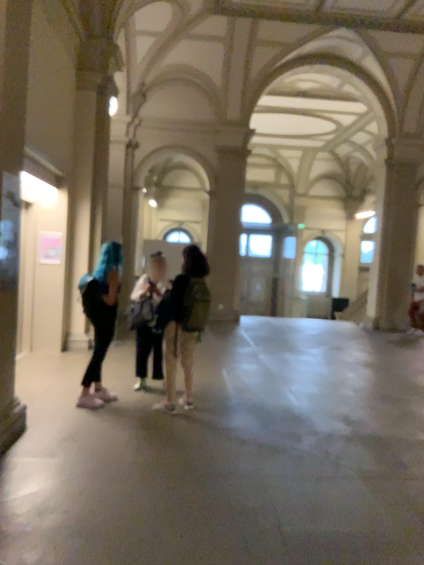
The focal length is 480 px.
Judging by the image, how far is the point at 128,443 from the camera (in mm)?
3855

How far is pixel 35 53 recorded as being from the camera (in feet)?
16.0

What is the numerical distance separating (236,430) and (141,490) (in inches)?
53.6

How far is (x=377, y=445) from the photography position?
4086 millimetres

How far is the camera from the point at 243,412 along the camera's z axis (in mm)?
4762

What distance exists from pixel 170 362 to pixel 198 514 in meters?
2.07

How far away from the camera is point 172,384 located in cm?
485

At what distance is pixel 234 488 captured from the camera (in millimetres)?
3232

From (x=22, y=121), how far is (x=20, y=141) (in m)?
0.16

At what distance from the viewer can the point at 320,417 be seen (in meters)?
4.73

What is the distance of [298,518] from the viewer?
9.46 ft

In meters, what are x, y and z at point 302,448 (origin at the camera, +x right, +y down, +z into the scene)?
(0.74, 1.39, 3.97)

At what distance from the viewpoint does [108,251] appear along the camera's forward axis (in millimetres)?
4820

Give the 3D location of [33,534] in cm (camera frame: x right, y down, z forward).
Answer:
(-95, 134, 254)

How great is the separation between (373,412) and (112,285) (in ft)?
9.71

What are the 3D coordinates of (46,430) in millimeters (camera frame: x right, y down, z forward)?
(-1390, 1249, 3996)

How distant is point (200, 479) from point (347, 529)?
1.02m
